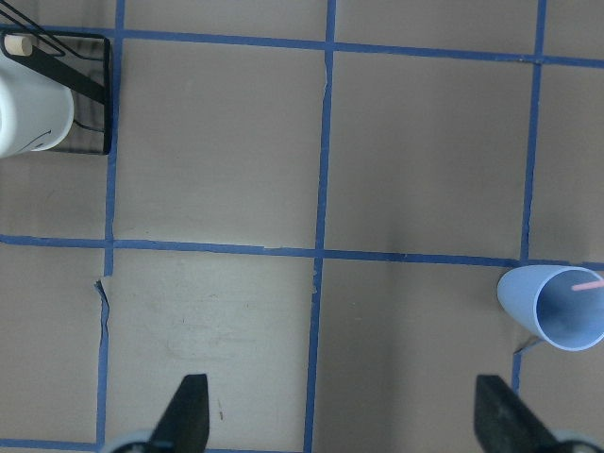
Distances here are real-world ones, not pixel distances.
d(the spot at pixel (x=508, y=393), the spot at pixel (x=442, y=413)) - 43.5 cm
d(the spot at pixel (x=513, y=292), the spot at pixel (x=437, y=330)) - 9.7 cm
d(the spot at pixel (x=311, y=74), the spot at pixel (x=429, y=225)) - 22.2 cm
depth reading for the spot at pixel (x=513, y=292) - 46.9 cm
the spot at pixel (x=227, y=423) z-depth - 51.1 cm
distance camera to the spot at pixel (x=508, y=393) - 12.9 cm
